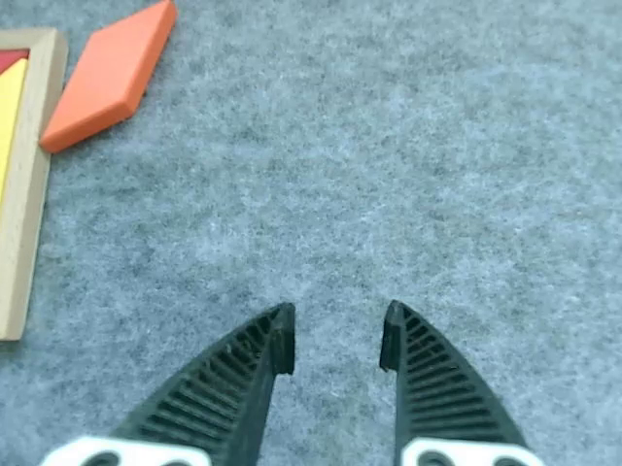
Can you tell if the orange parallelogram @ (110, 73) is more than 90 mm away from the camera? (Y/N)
Y
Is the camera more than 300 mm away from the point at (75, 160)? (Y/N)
N
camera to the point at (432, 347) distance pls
around 104 mm
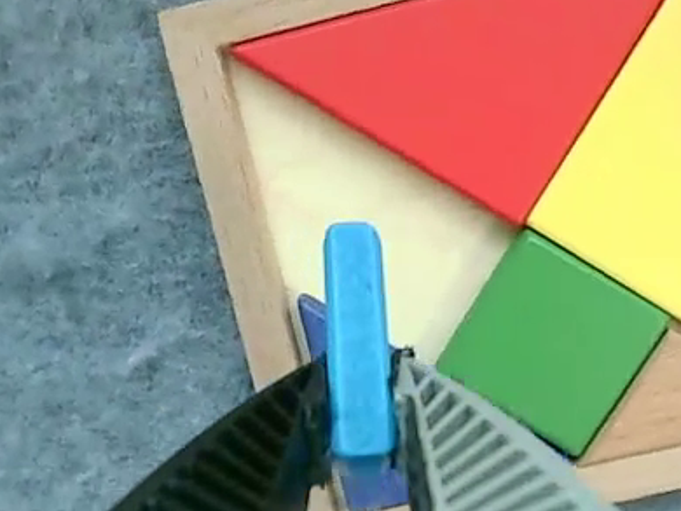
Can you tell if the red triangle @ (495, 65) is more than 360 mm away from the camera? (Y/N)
N
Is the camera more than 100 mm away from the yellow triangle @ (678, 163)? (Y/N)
Y
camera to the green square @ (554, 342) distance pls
around 160 mm
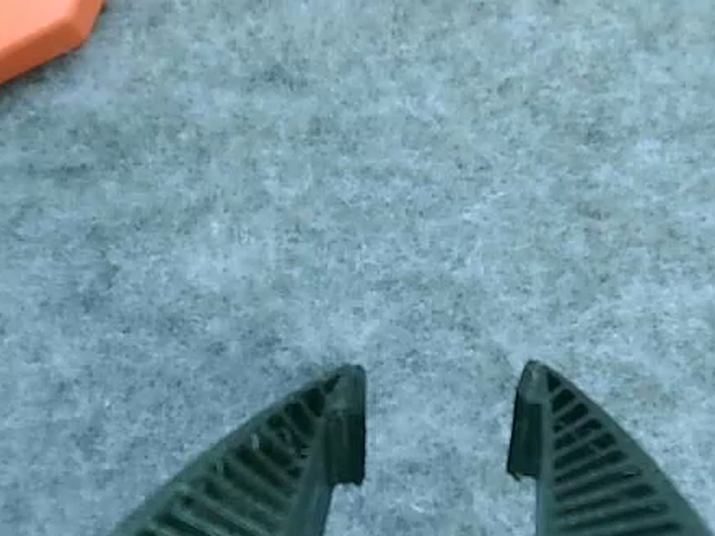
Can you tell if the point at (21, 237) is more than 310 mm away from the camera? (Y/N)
N
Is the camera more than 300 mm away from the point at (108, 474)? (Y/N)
N
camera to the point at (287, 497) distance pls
around 98 mm
